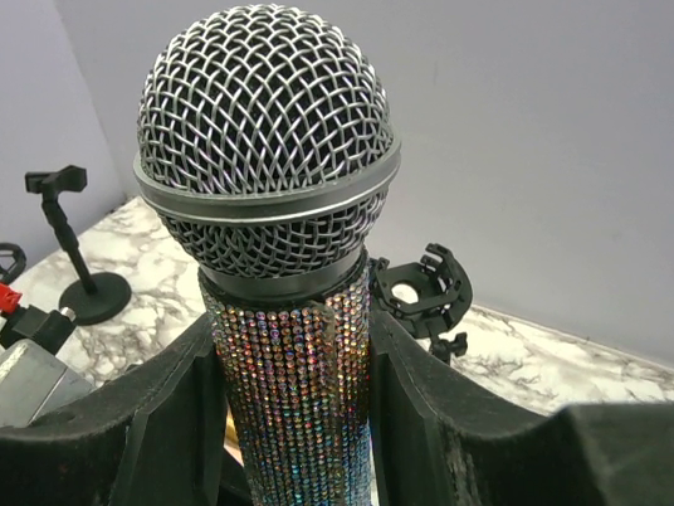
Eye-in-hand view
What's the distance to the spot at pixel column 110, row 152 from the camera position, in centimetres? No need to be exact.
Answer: 98 centimetres
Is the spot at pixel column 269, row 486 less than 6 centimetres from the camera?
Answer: no
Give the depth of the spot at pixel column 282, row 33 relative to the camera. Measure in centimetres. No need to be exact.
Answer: 8 centimetres
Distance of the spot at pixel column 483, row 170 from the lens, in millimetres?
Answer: 629 millimetres
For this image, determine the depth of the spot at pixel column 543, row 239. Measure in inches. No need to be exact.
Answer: 25 inches
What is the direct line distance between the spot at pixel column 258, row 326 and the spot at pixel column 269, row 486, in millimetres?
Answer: 52 millimetres
